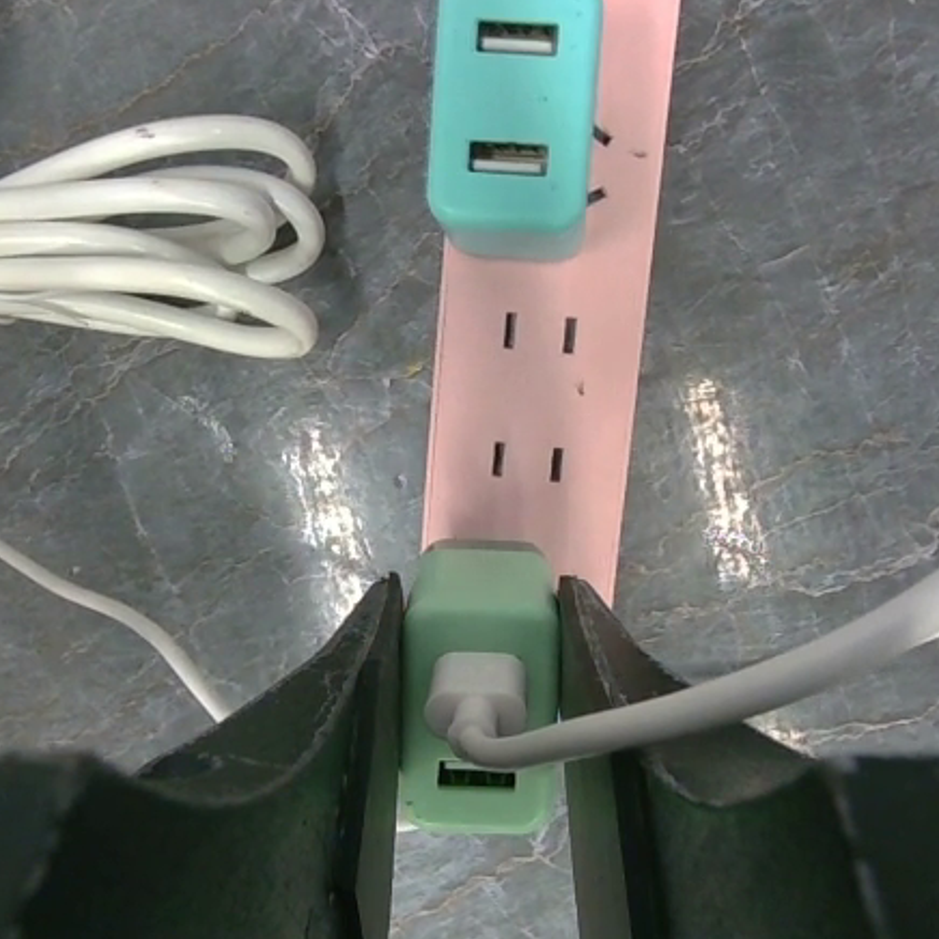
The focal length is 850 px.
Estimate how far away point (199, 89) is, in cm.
20.4
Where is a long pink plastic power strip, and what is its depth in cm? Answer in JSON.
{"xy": [539, 341], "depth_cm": 18.0}
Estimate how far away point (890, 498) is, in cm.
20.7
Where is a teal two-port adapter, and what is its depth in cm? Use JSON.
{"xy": [515, 63], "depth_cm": 12.9}
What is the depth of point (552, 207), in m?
0.132
